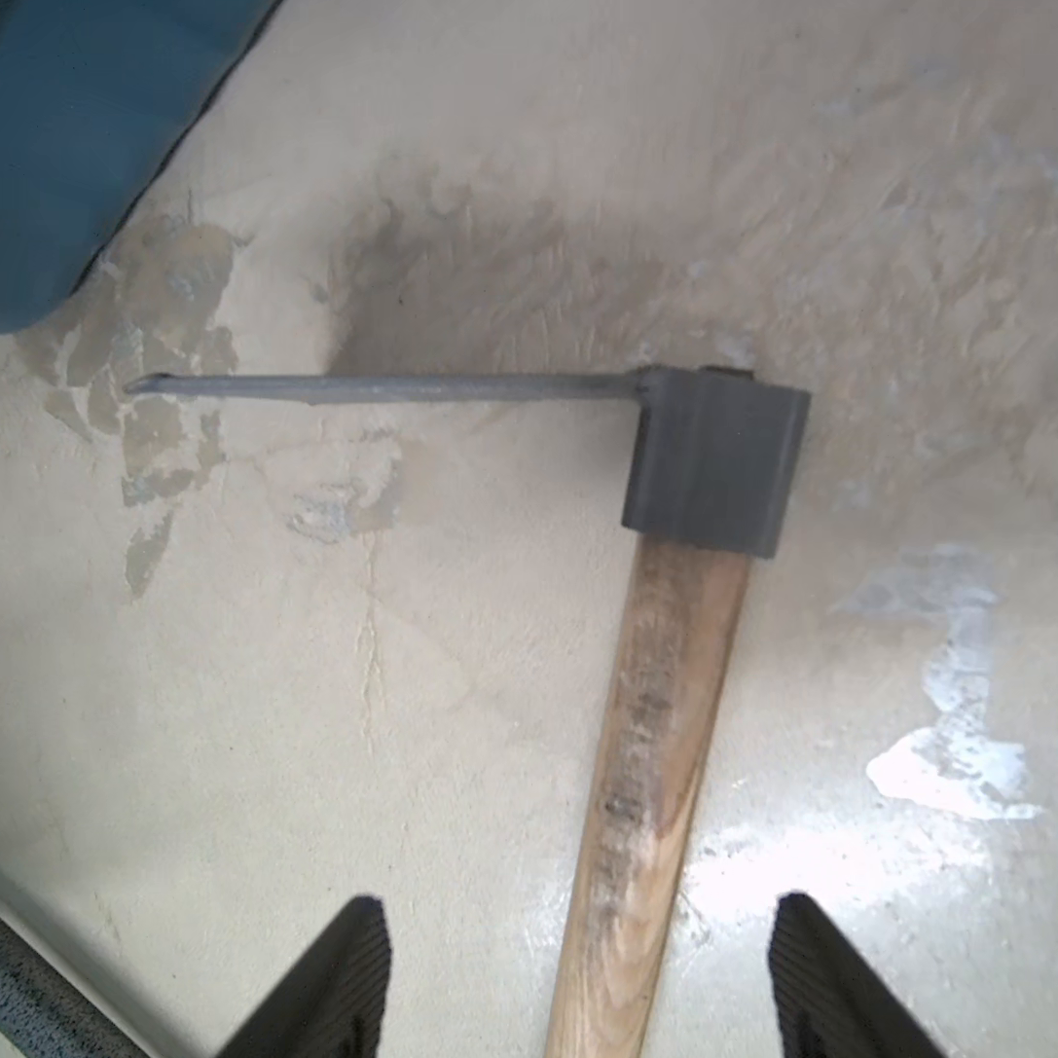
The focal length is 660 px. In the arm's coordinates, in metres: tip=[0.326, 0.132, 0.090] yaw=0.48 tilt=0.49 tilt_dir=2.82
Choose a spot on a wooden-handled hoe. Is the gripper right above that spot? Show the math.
Wooden-handled hoe: pixel (651, 761)
Going straight down, the gripper lands at: (665, 789)
Offset right in the image ≈ -0.003 m
Offset up in the image ≈ 0.005 m
Image right, in the arm's axes = (cos(yaw), sin(yaw)) = (cos(0.48), sin(0.48)) = (0.887, 0.462)
Image up, in the arm's axes = (-sin(yaw), cos(yaw)) = (-0.462, 0.887)
Move = offset right × image right + offset up × image up = -0.003 × (0.887, 0.462) + 0.005 × (-0.462, 0.887) = (-0.005, 0.003) m
Target = tip + move = (0.326, 0.132) + (-0.005, 0.003) = (0.321, 0.135) m
Distance to move = √((-0.005)² + 0.003²) = 0.006 m
Lined up (within 0.02 m)? 0.006 < 0.02, so yes
